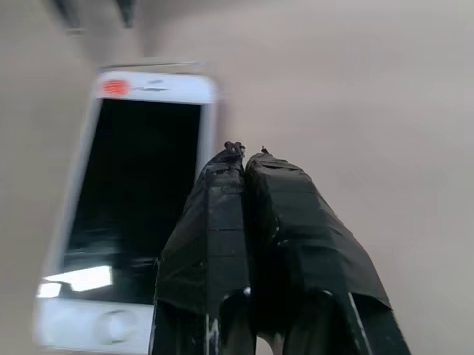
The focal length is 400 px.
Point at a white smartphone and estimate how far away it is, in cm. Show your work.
Position in the image: (129, 211)
Endpoints: (89, 351), (167, 74)
Span in the image = √((167 − 89)² + (351 − 74)²) = 288 px
True span ≈ 12.1 cm
Distance from the camera = focal length × true span / span in the image = 400 × 12.1 / 288 = 16.8 cm
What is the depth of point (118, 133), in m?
0.177
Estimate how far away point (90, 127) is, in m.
0.179
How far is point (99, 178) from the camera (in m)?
0.167
